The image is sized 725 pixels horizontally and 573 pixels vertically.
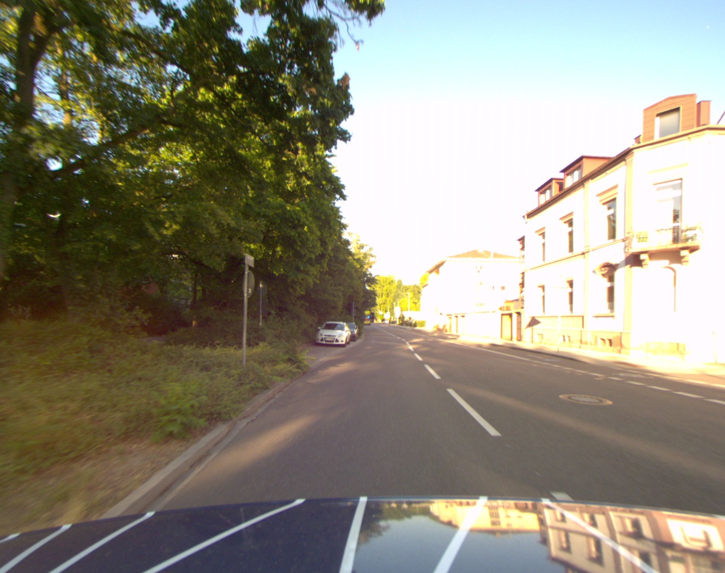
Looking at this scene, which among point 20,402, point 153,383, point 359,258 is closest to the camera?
point 20,402

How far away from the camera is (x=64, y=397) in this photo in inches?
171

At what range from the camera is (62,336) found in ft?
22.7

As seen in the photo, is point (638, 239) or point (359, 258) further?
point (359, 258)

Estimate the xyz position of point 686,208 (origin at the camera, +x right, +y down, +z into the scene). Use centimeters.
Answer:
(1344, -317, 1503)

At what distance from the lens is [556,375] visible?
1067cm

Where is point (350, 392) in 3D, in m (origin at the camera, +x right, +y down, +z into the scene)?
(-0.27, 2.44, 7.97)

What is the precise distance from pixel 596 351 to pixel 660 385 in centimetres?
960

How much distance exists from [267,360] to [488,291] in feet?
155

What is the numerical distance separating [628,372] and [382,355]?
9.64 meters

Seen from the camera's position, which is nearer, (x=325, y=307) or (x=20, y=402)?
(x=20, y=402)

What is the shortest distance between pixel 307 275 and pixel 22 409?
1140 centimetres

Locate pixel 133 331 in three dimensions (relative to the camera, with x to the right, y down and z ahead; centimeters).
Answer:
(-496, 99, 763)

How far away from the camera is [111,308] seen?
849cm

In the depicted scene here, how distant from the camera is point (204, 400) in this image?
5.06 meters

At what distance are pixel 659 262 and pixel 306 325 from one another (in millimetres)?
18139

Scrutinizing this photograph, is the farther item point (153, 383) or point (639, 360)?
point (639, 360)

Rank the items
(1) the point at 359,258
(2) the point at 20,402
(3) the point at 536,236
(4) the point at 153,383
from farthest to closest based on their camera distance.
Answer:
(1) the point at 359,258, (3) the point at 536,236, (4) the point at 153,383, (2) the point at 20,402

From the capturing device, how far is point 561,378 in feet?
33.3

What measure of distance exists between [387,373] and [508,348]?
13.2 metres

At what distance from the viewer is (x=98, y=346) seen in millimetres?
7051

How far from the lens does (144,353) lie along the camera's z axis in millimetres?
7908

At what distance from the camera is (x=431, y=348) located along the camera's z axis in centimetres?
2048
